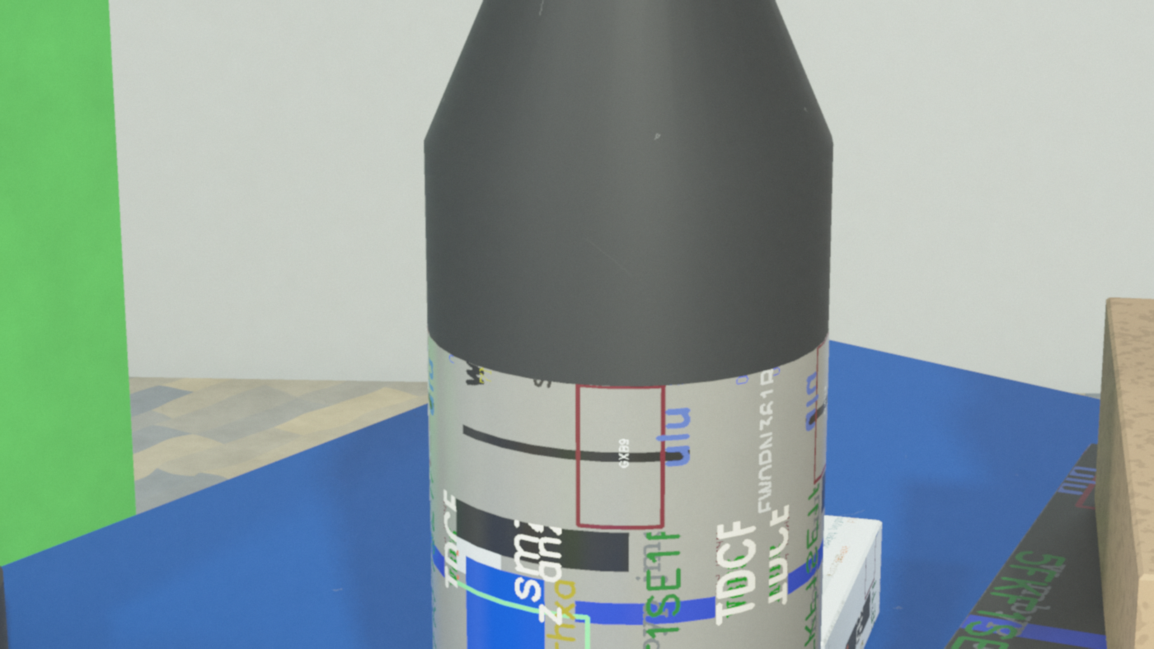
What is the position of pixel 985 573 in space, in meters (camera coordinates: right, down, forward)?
(0.118, 0.072, 0.793)

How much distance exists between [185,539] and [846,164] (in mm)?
2319

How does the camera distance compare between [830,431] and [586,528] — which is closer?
[586,528]

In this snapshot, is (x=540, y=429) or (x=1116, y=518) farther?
(x=1116, y=518)

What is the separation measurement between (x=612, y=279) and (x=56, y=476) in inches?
32.35

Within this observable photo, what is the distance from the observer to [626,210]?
0.473 metres

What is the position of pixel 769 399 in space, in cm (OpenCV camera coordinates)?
(3.5, 1.4, 49.3)

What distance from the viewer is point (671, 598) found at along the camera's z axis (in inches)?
19.50

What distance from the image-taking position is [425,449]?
89.6cm

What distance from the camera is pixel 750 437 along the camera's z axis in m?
0.493

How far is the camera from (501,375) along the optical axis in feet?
1.608

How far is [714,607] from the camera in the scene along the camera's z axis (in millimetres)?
499

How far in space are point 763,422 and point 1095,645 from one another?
0.105 meters

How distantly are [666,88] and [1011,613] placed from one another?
0.158 meters

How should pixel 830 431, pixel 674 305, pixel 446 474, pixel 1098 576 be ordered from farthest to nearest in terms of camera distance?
pixel 830 431 → pixel 1098 576 → pixel 446 474 → pixel 674 305

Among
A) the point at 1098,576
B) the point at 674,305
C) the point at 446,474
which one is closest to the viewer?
the point at 674,305

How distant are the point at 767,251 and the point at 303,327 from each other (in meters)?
2.722

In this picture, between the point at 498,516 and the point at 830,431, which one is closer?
the point at 498,516

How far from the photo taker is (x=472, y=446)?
1.640ft

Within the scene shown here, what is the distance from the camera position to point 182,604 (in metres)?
0.772

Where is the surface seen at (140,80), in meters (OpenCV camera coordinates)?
(-0.496, -0.278, 3.109)

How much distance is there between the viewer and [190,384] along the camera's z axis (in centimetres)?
318.8

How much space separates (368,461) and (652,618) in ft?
1.303
